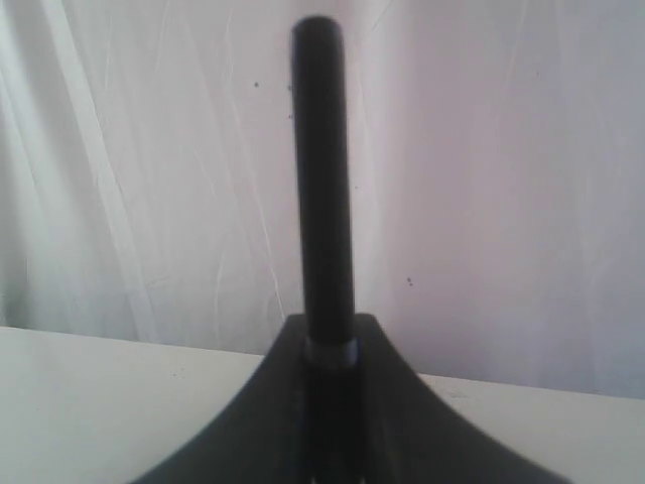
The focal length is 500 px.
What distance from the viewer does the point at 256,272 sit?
85.3cm

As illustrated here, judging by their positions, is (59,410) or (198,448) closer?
(198,448)

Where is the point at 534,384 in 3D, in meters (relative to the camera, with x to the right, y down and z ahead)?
(0.282, 0.217, 0.663)

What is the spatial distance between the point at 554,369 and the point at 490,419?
16.8 cm

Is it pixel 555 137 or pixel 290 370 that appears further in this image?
pixel 555 137

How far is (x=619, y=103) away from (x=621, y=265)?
186 millimetres

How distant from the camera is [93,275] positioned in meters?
1.07

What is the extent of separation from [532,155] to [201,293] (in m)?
0.62

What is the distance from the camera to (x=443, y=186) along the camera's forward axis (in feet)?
2.16

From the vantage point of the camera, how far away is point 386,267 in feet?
2.38

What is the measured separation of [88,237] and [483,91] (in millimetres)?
835

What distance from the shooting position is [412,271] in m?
0.71

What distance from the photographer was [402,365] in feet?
0.30

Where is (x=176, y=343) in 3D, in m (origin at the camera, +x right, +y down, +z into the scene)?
(-0.290, 0.246, 1.001)

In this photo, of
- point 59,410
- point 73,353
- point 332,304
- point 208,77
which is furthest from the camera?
point 73,353

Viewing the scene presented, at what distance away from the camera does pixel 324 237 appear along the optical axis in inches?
3.42

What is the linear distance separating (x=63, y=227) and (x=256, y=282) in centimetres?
50.1

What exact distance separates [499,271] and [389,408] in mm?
614

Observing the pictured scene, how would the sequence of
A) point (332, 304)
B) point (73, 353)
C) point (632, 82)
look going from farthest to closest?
point (73, 353), point (632, 82), point (332, 304)

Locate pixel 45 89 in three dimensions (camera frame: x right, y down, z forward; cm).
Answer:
(-54.2, -25.9, 98.7)

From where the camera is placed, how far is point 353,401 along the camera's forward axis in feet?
0.31

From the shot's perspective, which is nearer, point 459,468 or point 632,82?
point 459,468

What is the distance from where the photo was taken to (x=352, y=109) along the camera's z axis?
0.70 m
